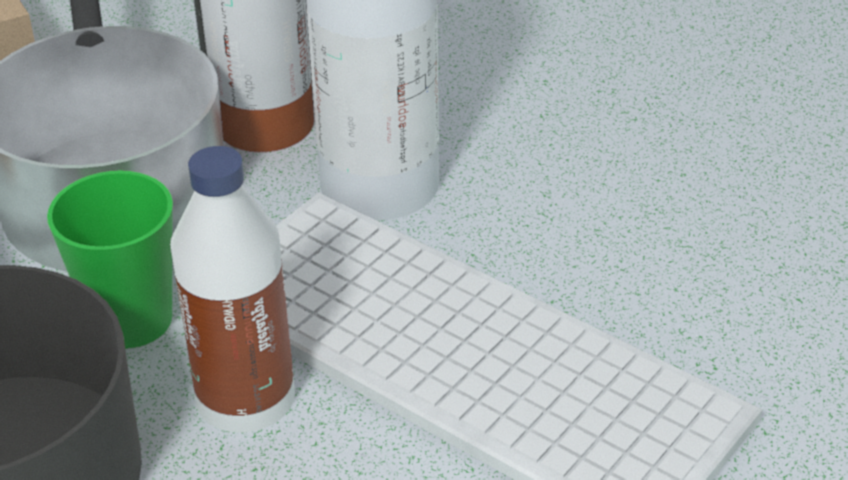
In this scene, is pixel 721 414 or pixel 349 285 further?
pixel 349 285

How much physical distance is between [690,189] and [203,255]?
415 millimetres

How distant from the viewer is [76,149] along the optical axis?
1173mm

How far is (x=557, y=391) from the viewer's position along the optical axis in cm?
95.6

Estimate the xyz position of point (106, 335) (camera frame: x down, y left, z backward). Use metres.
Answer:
(0.057, 0.190, -0.925)

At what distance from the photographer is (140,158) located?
3.334 feet

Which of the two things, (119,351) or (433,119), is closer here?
(119,351)

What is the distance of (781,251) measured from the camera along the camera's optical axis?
3.537 ft

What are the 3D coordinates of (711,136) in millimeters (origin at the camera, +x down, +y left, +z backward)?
(-79, -220, -1181)

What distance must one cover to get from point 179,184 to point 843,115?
517 mm

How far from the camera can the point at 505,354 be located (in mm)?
981

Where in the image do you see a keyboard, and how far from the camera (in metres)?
(492, 360), 0.977 metres

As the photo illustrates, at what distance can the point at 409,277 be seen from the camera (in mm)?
1038

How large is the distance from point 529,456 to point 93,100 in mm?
466

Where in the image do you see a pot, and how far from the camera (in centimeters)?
(98, 118), 118.0 centimeters

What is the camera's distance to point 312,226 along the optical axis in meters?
1.080

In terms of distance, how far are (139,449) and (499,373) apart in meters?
0.226

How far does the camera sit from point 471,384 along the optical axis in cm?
96.1

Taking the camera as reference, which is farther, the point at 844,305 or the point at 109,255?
the point at 844,305
